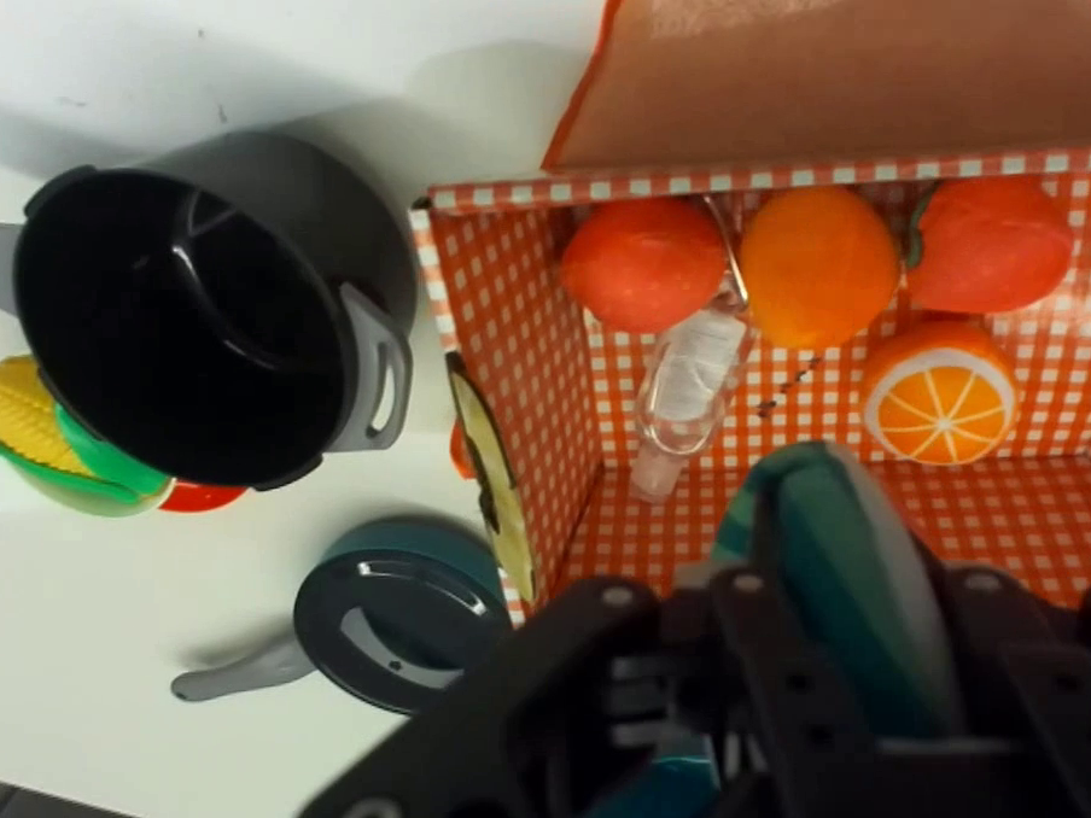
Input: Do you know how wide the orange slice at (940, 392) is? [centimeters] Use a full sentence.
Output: The real width of the orange slice at (940, 392) is roughly 5 cm.
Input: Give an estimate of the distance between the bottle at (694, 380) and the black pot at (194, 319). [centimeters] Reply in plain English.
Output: Straight-line distance, the bottle at (694, 380) to the black pot at (194, 319): 21 cm.
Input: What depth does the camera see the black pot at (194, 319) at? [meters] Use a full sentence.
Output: The black pot at (194, 319) has a depth from the camera of 0.36 m.
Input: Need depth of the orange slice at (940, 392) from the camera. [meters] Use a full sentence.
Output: Seen from the camera, the orange slice at (940, 392) lies at a depth of 0.32 m.
